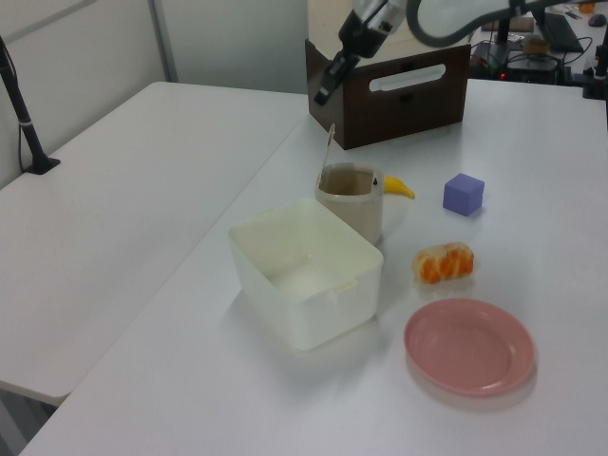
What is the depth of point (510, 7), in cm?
80.2
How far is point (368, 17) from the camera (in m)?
0.941
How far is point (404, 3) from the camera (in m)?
0.925
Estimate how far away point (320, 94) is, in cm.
107.5
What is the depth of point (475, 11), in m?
0.811
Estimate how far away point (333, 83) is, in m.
1.013
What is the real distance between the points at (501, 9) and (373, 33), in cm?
23.1
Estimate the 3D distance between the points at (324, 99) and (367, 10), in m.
0.194
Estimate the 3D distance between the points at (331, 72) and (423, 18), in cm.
20.9
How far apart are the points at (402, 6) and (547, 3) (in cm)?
22.7
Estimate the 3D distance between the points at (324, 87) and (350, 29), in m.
0.125
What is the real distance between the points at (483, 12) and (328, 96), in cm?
34.1
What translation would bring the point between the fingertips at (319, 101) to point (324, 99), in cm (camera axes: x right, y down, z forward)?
0.8, 0.0, -1.4
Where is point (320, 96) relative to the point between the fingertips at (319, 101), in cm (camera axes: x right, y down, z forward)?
0.1, -0.5, -1.8
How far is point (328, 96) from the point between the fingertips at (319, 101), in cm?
2.5
